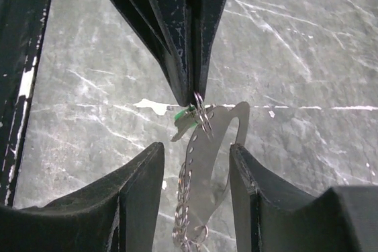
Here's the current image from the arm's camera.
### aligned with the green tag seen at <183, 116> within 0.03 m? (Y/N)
Y

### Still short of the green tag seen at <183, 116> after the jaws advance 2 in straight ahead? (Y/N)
N

